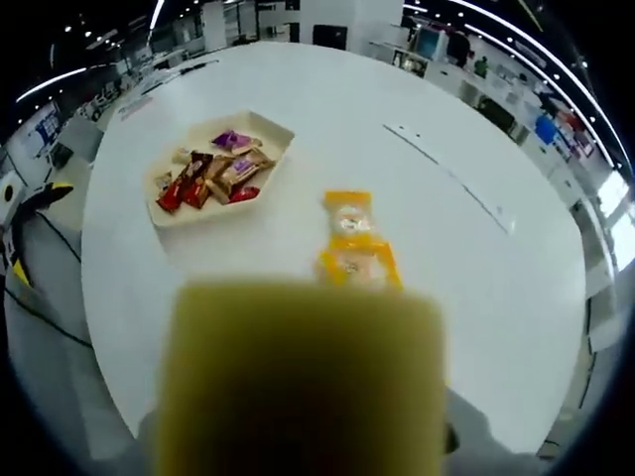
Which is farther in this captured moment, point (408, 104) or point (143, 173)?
point (408, 104)

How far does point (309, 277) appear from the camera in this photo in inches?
7.32

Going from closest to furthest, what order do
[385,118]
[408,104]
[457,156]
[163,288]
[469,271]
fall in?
[163,288] < [469,271] < [457,156] < [385,118] < [408,104]

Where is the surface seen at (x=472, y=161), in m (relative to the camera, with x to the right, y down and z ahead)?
(0.312, -0.162, 0.301)

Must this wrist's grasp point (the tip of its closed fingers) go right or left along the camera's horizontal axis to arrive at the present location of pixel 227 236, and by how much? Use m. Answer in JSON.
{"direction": "left", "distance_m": 0.101}

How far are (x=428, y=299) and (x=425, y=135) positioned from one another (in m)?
0.315

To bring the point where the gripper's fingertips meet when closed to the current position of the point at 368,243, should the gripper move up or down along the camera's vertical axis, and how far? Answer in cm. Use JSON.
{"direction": "up", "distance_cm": 5.5}

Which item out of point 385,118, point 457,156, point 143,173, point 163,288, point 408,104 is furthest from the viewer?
point 408,104

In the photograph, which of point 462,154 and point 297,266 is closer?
point 297,266

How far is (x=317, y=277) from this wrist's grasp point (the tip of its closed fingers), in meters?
0.064

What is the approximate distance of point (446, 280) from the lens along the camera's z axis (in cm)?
18.7

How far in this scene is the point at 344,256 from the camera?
183mm

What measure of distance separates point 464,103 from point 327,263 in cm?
87.7

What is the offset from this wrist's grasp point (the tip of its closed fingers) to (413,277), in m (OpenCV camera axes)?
(0.086, -0.022, 0.061)

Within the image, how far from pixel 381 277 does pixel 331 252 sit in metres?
0.049

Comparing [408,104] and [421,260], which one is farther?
[408,104]

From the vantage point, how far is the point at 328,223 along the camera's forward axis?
21.4 centimetres

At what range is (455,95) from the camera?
1.285 meters

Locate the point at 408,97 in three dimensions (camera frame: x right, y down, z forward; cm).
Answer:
(25.3, -39.4, 42.1)

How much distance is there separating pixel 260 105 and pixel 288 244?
32.4 cm

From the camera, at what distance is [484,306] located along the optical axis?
17.1 cm

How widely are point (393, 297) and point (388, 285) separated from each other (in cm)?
1.7

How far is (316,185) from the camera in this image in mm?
238

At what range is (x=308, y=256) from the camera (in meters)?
0.196

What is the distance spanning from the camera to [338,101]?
0.361 m

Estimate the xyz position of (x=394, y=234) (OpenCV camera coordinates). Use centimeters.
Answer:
(8.5, -0.9, 21.1)

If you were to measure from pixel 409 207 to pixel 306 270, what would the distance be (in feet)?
0.474
